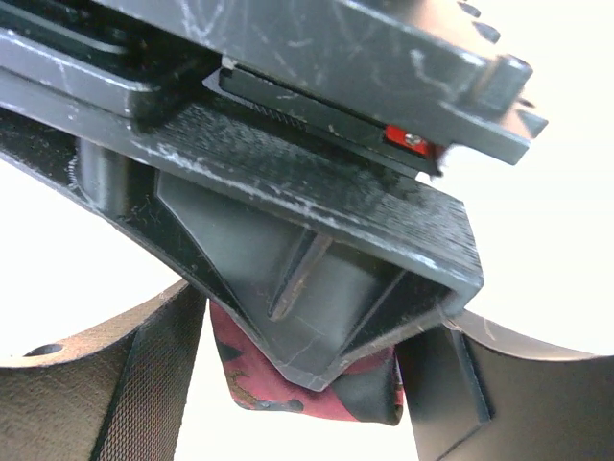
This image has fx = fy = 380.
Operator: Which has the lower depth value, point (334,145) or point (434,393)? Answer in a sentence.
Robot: It looks like point (334,145) is nearer.
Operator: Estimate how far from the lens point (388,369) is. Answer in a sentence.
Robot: That's 4.4 in.
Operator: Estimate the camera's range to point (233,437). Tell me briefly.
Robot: Maybe 6.8 in.
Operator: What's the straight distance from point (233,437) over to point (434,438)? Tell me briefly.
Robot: 4.2 in or so.
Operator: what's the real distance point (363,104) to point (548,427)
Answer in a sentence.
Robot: It comes to 2.4 in.
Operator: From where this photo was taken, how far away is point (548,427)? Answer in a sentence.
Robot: Its depth is about 2.4 in.
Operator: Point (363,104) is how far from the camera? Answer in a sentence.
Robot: Point (363,104) sits about 1.7 in away.
